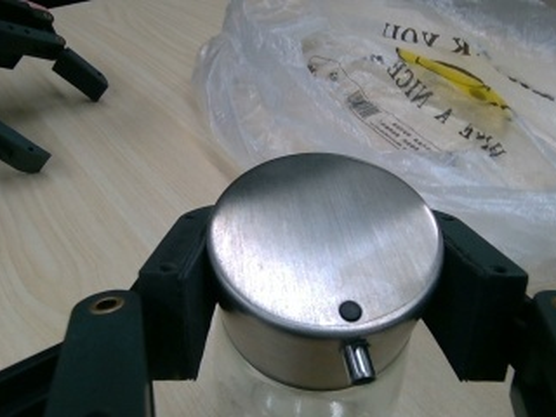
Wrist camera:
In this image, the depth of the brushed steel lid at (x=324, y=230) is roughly 72 mm.
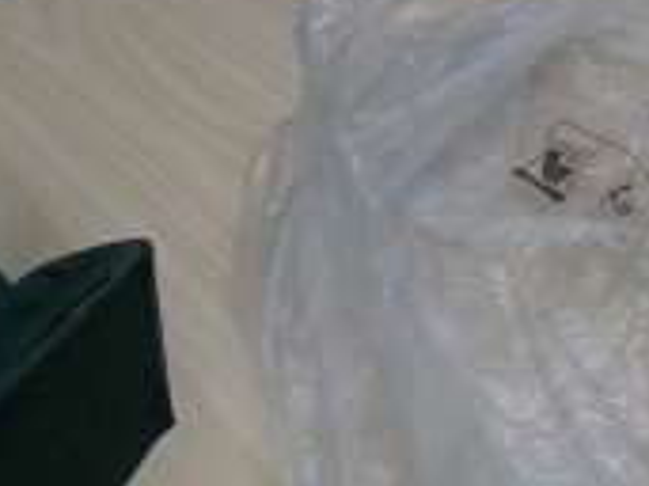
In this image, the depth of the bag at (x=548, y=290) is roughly 244 mm.
